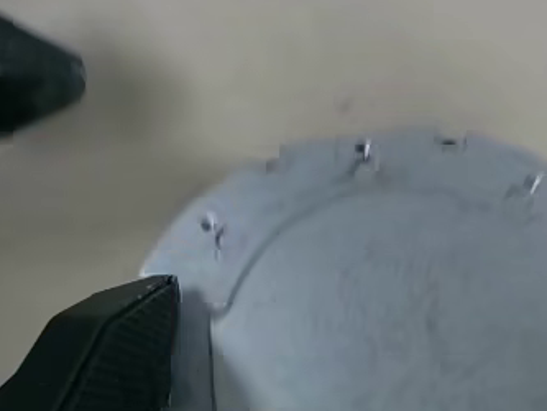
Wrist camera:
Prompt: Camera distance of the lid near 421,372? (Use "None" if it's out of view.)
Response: Its depth is about 8.9 cm.

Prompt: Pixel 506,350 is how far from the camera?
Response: Estimated at 8.9 cm.

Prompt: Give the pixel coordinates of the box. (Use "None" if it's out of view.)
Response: None

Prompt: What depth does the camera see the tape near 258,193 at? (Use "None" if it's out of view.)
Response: None

